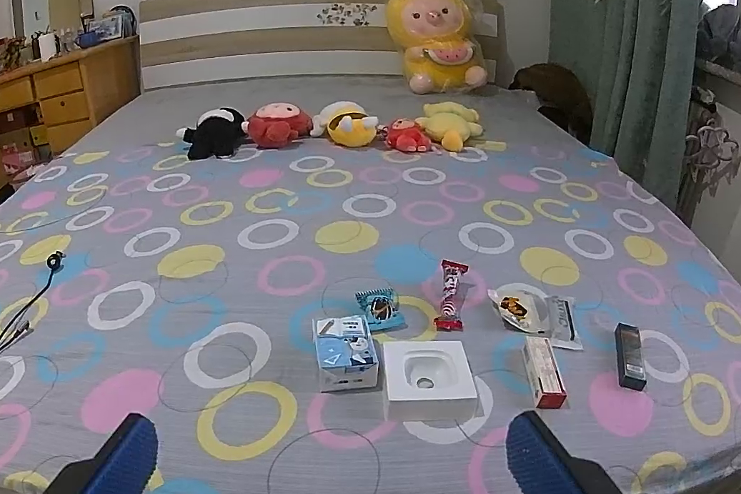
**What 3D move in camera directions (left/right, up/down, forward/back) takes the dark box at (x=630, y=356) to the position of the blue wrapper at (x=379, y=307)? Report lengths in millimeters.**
Left: 332 millimetres, up: 64 millimetres, forward: 95 millimetres

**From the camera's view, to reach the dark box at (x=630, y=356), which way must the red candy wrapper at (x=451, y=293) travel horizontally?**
Right

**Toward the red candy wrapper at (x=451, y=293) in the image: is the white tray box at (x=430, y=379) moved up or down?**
Up

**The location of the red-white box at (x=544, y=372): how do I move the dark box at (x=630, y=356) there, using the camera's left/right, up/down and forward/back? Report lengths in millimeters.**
Left: 146 millimetres, down: 9 millimetres, back: 14 millimetres

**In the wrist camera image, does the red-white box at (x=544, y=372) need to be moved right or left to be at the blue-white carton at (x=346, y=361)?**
Left

